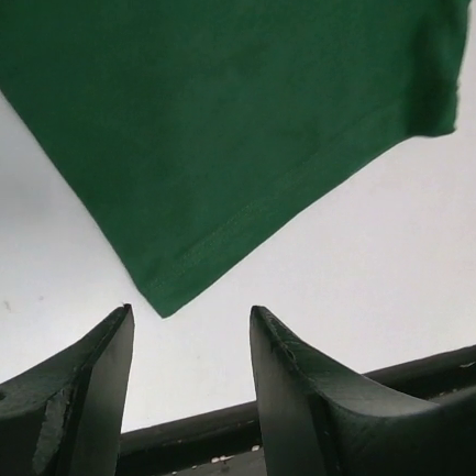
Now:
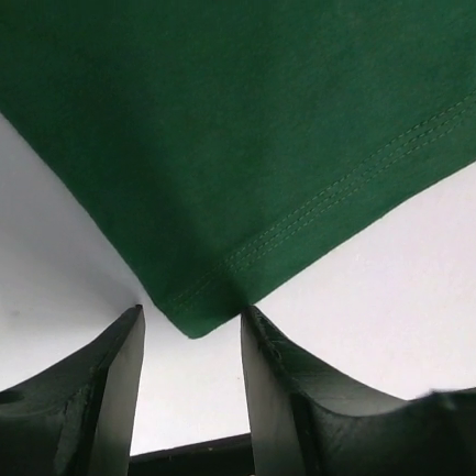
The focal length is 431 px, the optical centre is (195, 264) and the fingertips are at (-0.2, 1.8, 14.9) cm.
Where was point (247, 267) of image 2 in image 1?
[200, 261]
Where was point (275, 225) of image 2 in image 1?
[215, 231]
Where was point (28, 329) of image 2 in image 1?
[50, 311]
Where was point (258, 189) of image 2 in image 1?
[203, 206]
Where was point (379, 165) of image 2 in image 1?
[276, 191]
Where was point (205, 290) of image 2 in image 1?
[173, 277]
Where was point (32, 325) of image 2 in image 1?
[53, 308]
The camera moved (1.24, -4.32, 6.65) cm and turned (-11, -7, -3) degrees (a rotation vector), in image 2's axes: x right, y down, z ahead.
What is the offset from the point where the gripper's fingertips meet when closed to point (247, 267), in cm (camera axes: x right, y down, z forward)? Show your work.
In image 1: (200, 261)
Lens distortion: small
Corrected for the turn = (200, 261) rotated by (11, 7, 3) degrees = (256, 178)
Shift in y = 178 - 267 = -89 px
Pixels from centre = 178 - 264 = -86 px
Depth = (focal length * move down - pixels from centre * move ahead) / shift = (431 * (-4.32) - (-86) * 6.65) / (-89) = (-1861.92 - (-571.9)) / (-89) = -1290.02 / (-89) = 14.5 cm
Right of the camera = (x - centre x) * depth / focal length = (247 - 195) * 14.5 / 431 = 1.7 cm
Down from the camera = (y - centre y) * depth / focal length = (267 - 264) * 14.5 / 431 = 0.1 cm
Offset = (right, down, depth) - fingertips = (1.7, 0.1, 14.5) - (-0.2, 1.8, 14.9) = (1.9, -1.7, -0.4) cm
Between the fingers? maybe
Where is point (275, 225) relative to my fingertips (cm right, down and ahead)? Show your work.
In image 1: (215, 231)
Lens distortion: small
Corrected for the turn = (215, 231) rotated by (11, 7, 3) degrees = (274, 147)
Shift in y = 147 - 225 = -78 px
Pixels from centre = 147 - 264 = -117 px
Depth = (focal length * move down - pixels from centre * move ahead) / shift = (431 * (-4.32) - (-117) * 6.65) / (-78) = (-1861.92 - (-778.05)) / (-78) = -1083.87 / (-78) = 13.9 cm
Right of the camera = (x - centre x) * depth / focal length = (275 - 195) * 13.9 / 431 = 2.6 cm
Down from the camera = (y - centre y) * depth / focal length = (225 - 264) * 13.9 / 431 = -1.3 cm
Offset = (right, down, depth) - fingertips = (2.6, -1.3, 13.9) - (-0.2, 1.8, 14.9) = (2.8, -3.1, -1.0) cm
Between the fingers? no
